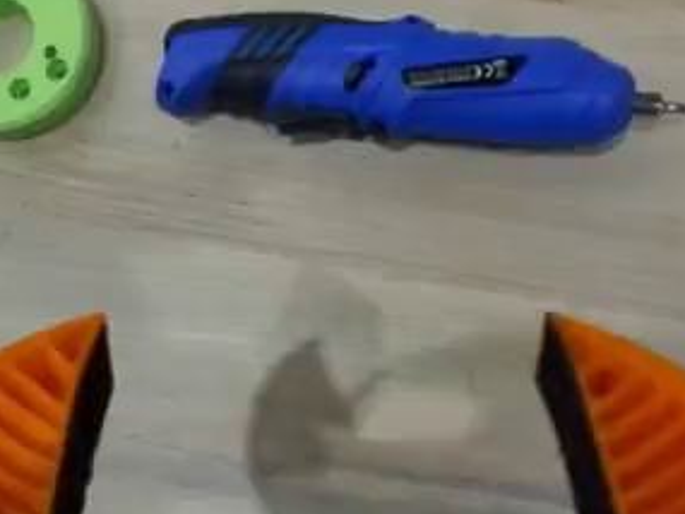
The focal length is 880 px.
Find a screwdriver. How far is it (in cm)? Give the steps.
Pixel: (392, 80)
Edge pixels: (418, 144), (424, 19)
Size in pixels = √((424 - 418)² + (144 - 19)²) = 125 px
Real size ≈ 5.2 cm
Depth = focal length × real size / size in pixels = 880 × 5.2 / 125 = 36.6 cm
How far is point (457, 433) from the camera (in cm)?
39.0
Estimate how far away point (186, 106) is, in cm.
39.0
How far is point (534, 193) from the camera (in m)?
0.40
